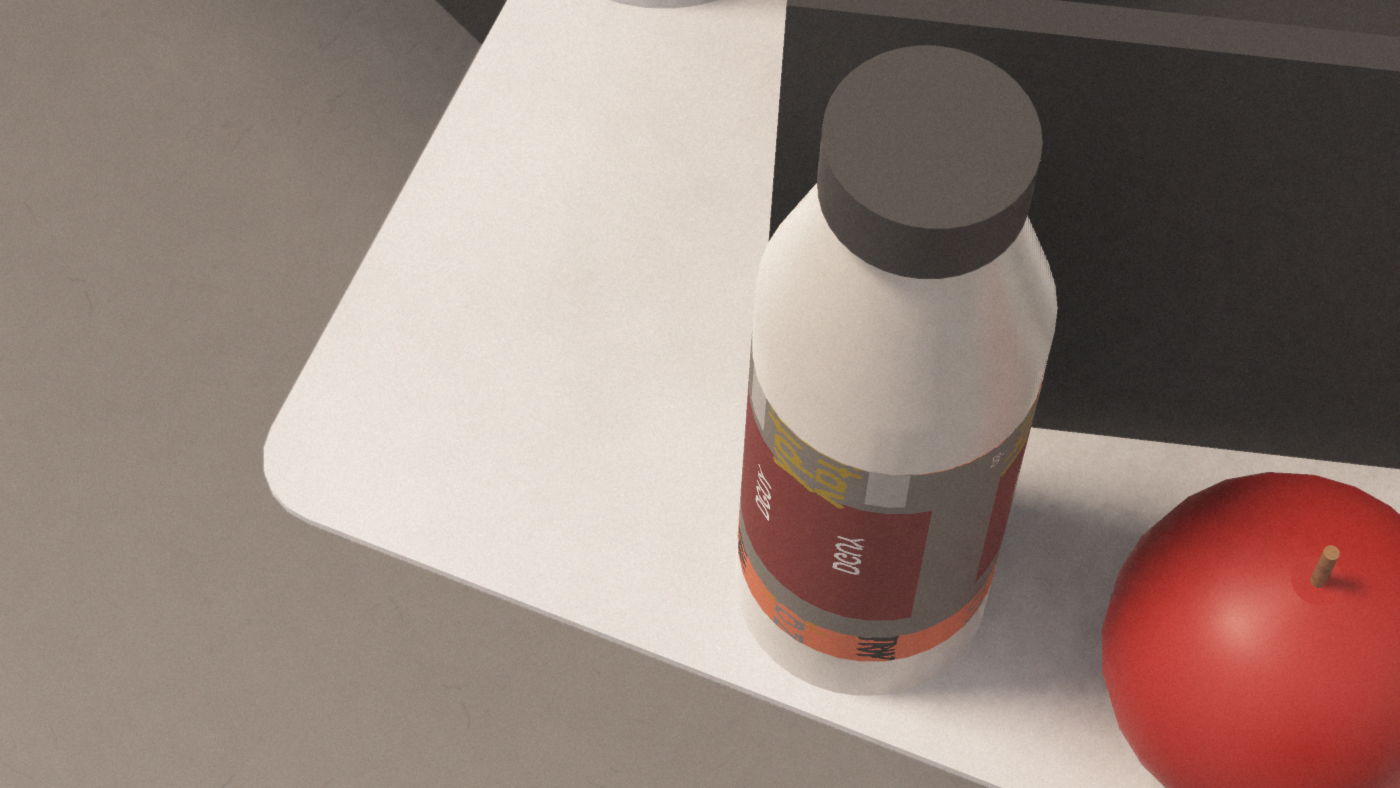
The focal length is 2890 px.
checking depth order, the bottle at (894, 375) or pixel (97, 306) nearer the camera? The bottle at (894, 375).
checking depth order, pixel (956, 15) or pixel (678, 626) nearer the camera? Pixel (956, 15).
checking depth order, pixel (1208, 7) or pixel (368, 145) nearer the camera? Pixel (1208, 7).
checking depth order, pixel (878, 240) or pixel (414, 641) nearer the camera? Pixel (878, 240).
